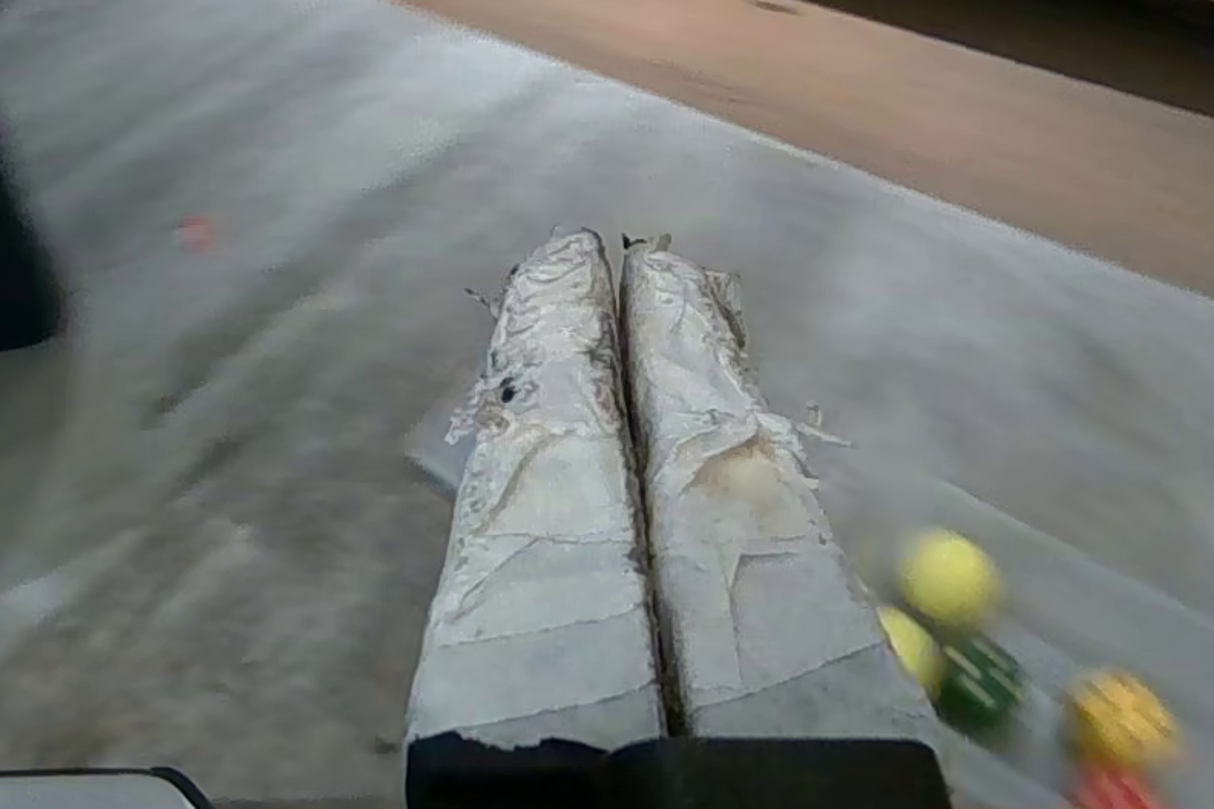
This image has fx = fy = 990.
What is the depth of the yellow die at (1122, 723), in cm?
62.0
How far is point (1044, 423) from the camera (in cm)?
85.6
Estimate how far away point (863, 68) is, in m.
1.258
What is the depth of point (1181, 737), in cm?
67.1
